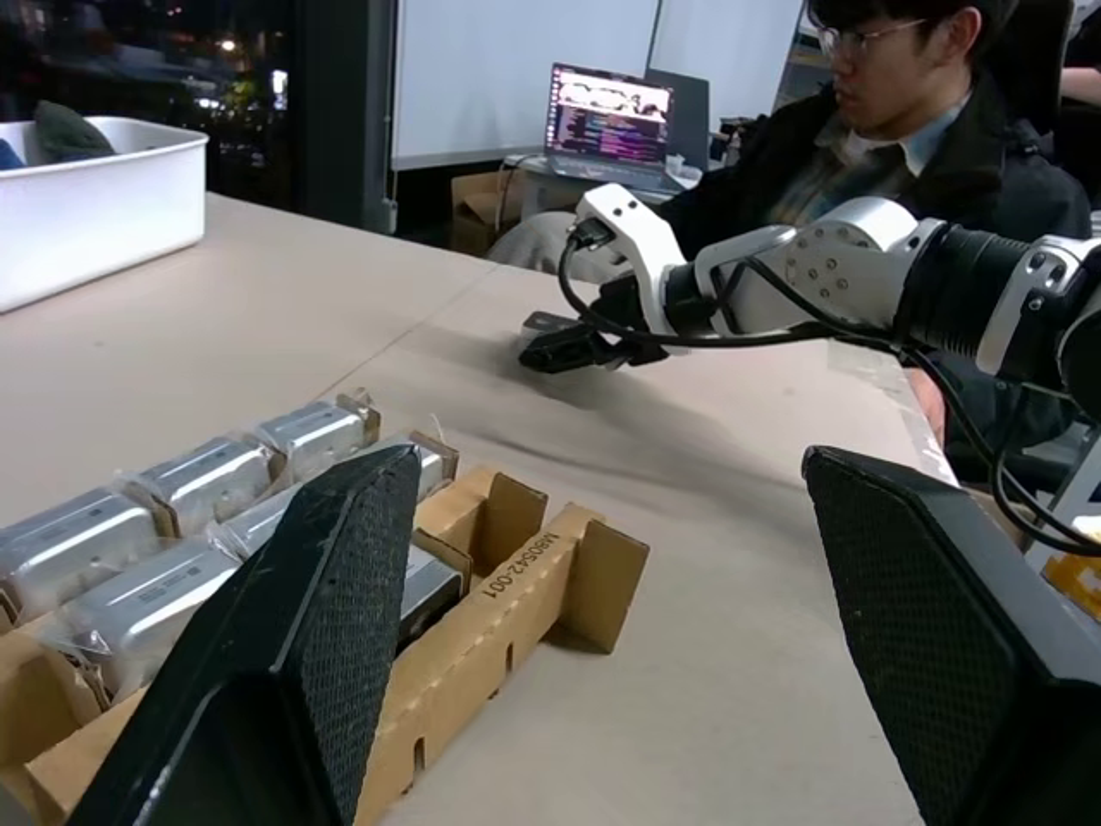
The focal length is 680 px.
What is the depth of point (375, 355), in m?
0.459
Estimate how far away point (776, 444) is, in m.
0.434
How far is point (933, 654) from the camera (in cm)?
6.9
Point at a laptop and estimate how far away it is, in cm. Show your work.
Location: (609, 119)
Opposite edges: (549, 118), (668, 138)
Apparent size = sqrt((668 - 549)^2 + (138 - 118)^2) = 121 px
Physical size: about 27.5 cm
Distance = focal length * physical size / apparent size = 680 * 27.5 / 121 = 154.5 cm
